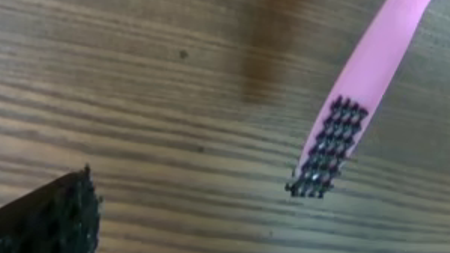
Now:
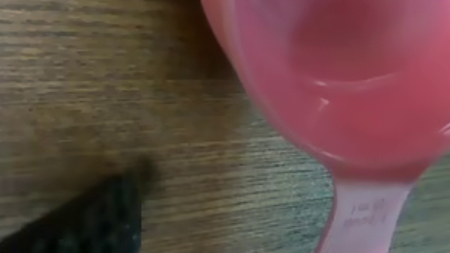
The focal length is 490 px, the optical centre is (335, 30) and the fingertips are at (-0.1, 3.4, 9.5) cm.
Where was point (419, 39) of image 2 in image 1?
out of view
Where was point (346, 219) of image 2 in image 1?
[396, 1]
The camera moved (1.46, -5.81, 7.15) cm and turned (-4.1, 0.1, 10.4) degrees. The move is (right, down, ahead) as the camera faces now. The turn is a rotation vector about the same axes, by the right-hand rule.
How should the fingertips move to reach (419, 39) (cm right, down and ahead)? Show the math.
Same point in image 1: out of view, so can't triangulate
Depth ≈ 11.1 cm
Right of the camera = (x − centre x) × depth / focal length = (419 − 335) × 11.1 / 490 = 1.9 cm
Down from the camera = (y − centre y) × depth / focal length = (39 − 30) × 11.1 / 490 = 0.2 cm
From the fingertips = (right, down, depth) − fingertips = (1.9, 0.2, 11.1) − (-0.1, 3.4, 9.5) = (2.0, -3.2, 1.6) cm
Between the fingers? no
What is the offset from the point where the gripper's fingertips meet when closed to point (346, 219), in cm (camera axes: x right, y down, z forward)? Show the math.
Same point in image 1: (396, 1)
Lens distortion: small
Corrected for the turn = (396, 1) rotated by (4.1, -0.1, -10.4) degrees = (386, -45)
Parallax in y = -45 − 219 = -264 px
Pixels from centre = -45 − 30 = -75 px
Depth = (focal length × move down − pixels from centre × move ahead) / parallax = (490 × (-5.81) − (-75) × 7.15) / (-264) = (-2846.9 − (-536.25)) / (-264) = -2310.65 / (-264) = 8.8 cm
Right of the camera = (x − centre x) × depth / focal length = (346 − 335) × 8.8 / 490 = 0.2 cm
Down from the camera = (y − centre y) × depth / focal length = (219 − 30) × 8.8 / 490 = 3.4 cm
From the fingertips = (right, down, depth) − fingertips = (0.2, 3.4, 8.8) − (-0.1, 3.4, 9.5) = (0.3, 0.0, -0.7) cm
Between the fingers? yes
